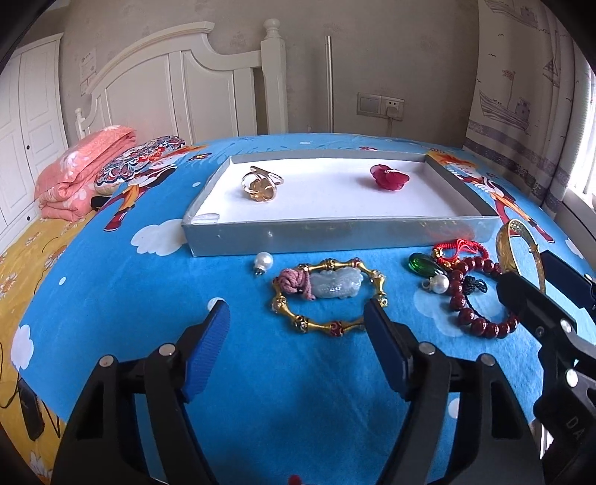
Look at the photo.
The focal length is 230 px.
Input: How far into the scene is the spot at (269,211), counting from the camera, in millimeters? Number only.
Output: 225
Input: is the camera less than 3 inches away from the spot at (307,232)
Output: No
